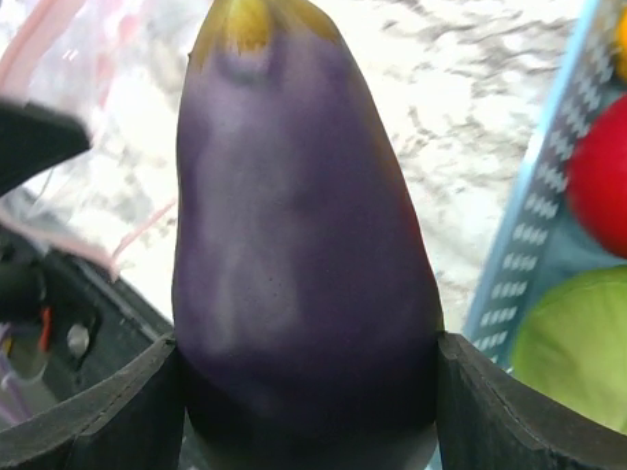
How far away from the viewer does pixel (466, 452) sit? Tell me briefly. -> Close to 4.1 inches.
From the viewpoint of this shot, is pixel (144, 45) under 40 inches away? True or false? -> true
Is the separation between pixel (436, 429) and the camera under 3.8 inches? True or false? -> false
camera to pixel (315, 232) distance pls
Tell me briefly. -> 4.6 inches or so.
